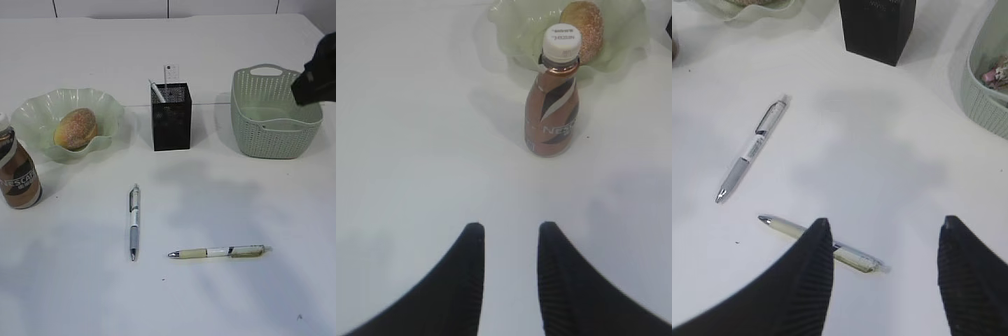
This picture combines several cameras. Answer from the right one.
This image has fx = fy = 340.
- What's the distance between the gripper's fingertips and the silver pen located at (752,149) in inches? Just the number.
= 12.5
- What's the distance between the gripper's fingertips and the basket located at (991,116) in inches? Just the number.
= 11.1
- What's the distance between the gripper's fingertips and the green pen located at (788,228) in inches? Just the number.
= 10.7
